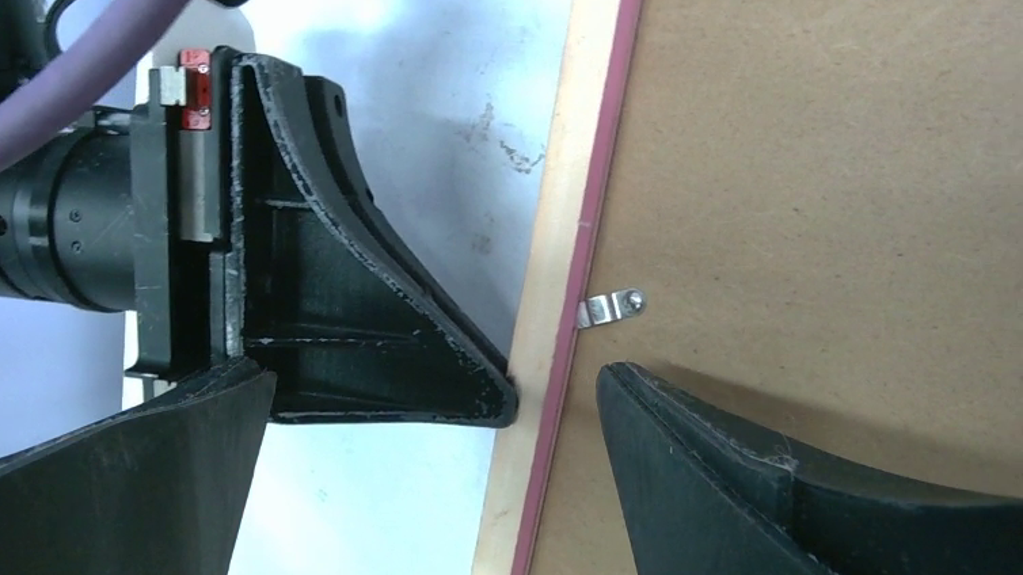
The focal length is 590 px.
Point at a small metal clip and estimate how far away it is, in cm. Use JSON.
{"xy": [613, 307], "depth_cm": 16.3}
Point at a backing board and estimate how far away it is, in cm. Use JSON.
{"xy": [821, 178], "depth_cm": 13.3}
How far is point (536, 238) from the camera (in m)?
0.17
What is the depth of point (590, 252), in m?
0.16
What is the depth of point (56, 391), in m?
0.50
